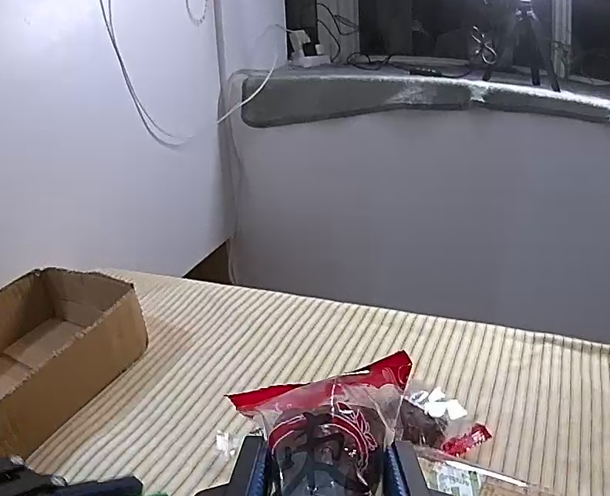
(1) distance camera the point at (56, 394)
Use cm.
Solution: 31.1 cm
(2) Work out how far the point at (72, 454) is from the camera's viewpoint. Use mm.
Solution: 293 mm
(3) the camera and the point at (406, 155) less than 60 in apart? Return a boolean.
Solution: True
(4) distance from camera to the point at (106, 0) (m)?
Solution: 0.569 m
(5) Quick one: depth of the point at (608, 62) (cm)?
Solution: 117.6 cm
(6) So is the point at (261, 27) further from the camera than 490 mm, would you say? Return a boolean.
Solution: True
